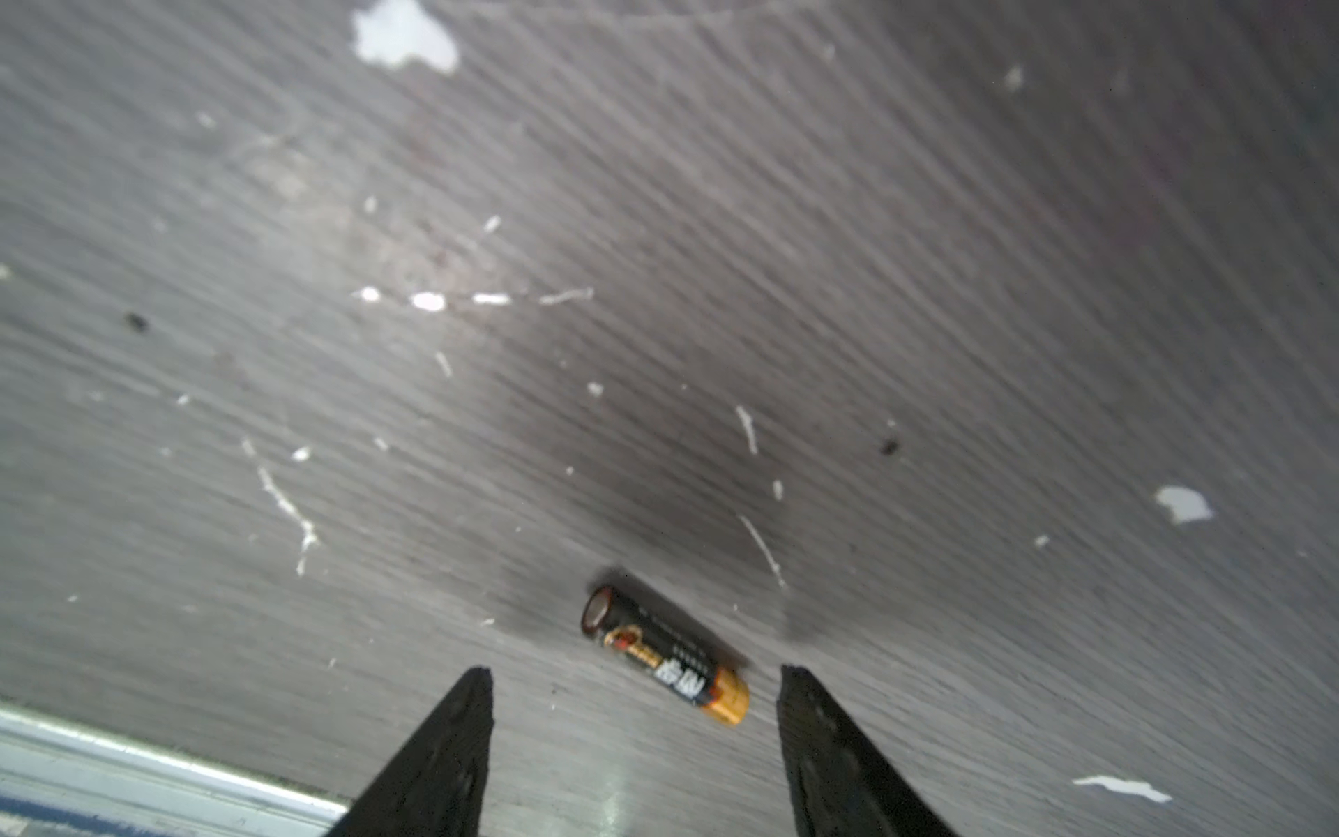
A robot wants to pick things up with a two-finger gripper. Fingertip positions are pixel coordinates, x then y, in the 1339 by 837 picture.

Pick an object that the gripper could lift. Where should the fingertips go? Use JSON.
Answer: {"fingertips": [[627, 674], [729, 609]]}

